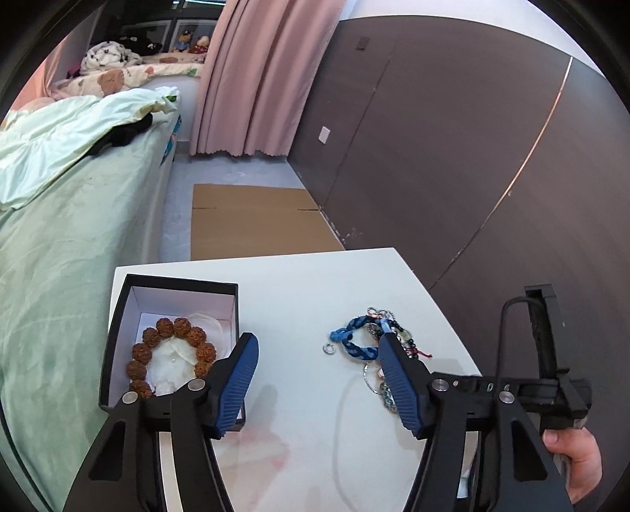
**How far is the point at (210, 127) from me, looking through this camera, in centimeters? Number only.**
120.4

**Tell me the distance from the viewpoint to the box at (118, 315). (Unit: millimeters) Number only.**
144

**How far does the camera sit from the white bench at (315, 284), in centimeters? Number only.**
31.7

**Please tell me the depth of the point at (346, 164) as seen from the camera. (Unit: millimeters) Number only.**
1102

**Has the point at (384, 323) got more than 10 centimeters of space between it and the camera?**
Yes

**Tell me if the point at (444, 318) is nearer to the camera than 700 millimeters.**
Yes

